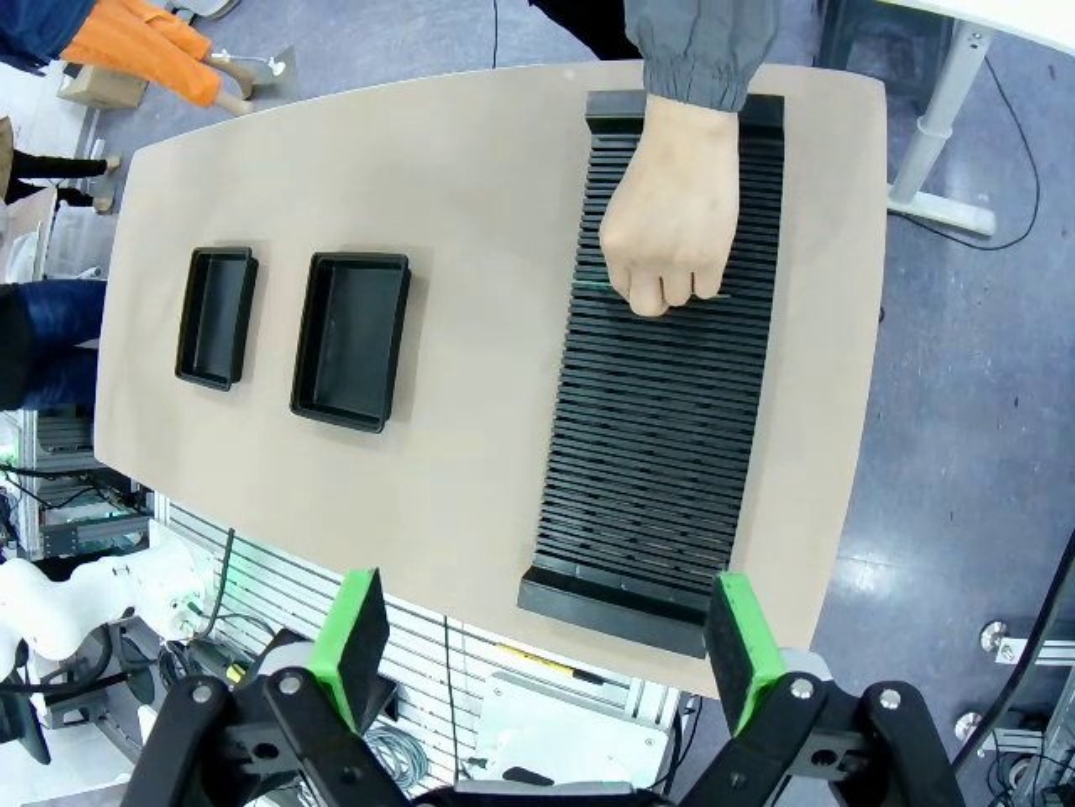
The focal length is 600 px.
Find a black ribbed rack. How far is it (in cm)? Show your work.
Pixel: (659, 394)
Endpoints: (565, 353), (761, 380)
Apparent size = √((761 - 565)² + (380 - 353)²) = 198 px
Real size ≈ 17.6 cm
Distance = focal length × real size / apparent size = 600 × 17.6 / 198 = 53.3 cm
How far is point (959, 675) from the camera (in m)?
1.122
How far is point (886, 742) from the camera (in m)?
0.076
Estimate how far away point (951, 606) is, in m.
1.142
